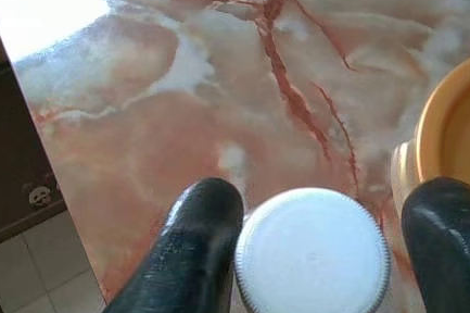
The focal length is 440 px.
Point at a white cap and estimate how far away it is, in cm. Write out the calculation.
Location: (312, 249)
Edge pixels: (243, 300), (380, 231)
Size in the image = √((380 - 243)² + (300 - 231)²) = 153 px
True size ≈ 3.2 cm
Depth = focal length × true size / size in the image = 440 × 3.2 / 153 = 9.2 cm
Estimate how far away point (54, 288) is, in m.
0.874
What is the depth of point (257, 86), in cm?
25.5
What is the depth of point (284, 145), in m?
0.239
